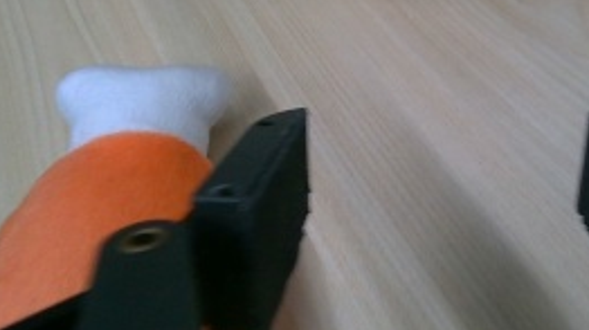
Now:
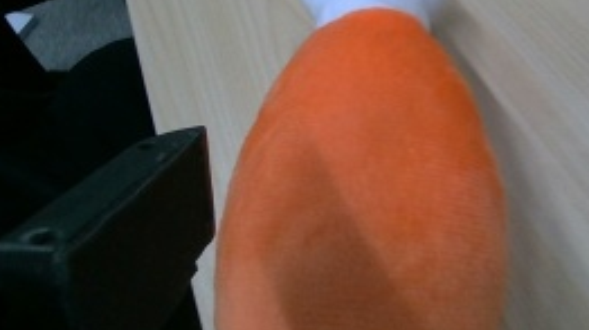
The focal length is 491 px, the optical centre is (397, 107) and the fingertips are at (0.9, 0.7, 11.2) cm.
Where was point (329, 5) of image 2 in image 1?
[80, 123]
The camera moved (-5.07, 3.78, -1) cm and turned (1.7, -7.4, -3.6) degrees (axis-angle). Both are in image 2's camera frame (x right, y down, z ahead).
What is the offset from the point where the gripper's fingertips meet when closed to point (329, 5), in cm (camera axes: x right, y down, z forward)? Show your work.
Same point in image 1: (80, 123)
Lens distortion: small
Without the rotation = (80, 123) rotated by (-1.7, 7.4, 3.6) degrees = (162, 119)
Disparity in x = 162 - 329 = -167 px
Pixels from centre = 162 - 397 = -235 px
Depth = (focal length × move right - pixels from centre × move ahead) / disparity = (491 × (-5.07) - (-235) × (-1)) / (-167) = (-2489.37 - 235) / (-167) = -2724.37 / (-167) = 16.3 cm
Right of the camera = (x - centre x) × depth / focal length = (329 - 397) × 16.3 / 491 = -2.3 cm
Down from the camera = (y - centre y) × depth / focal length = (5 - 107) × 16.3 / 491 = -3.4 cm
From the fingertips = (right, down, depth) - fingertips = (-2.3, -3.4, 16.3) - (0.9, 0.7, 11.2) = (-3.2, -4.1, 5.1) cm
Is that point where the fingertips would close? no
